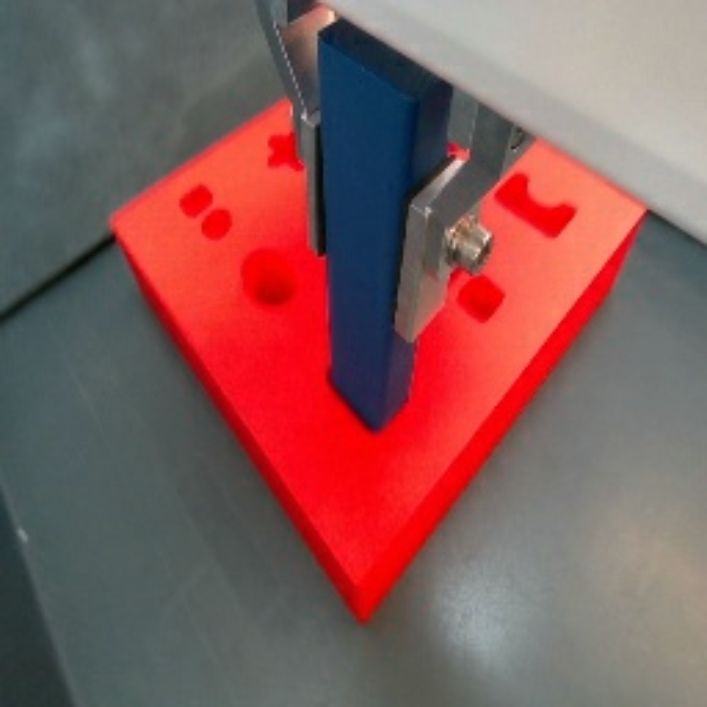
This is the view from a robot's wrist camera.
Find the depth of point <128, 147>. About 0.333 m.
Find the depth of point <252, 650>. About 0.195 m.
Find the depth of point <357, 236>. About 0.135 m.
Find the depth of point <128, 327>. About 0.292 m.
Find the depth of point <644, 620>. About 0.191 m.
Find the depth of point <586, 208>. About 0.242 m.
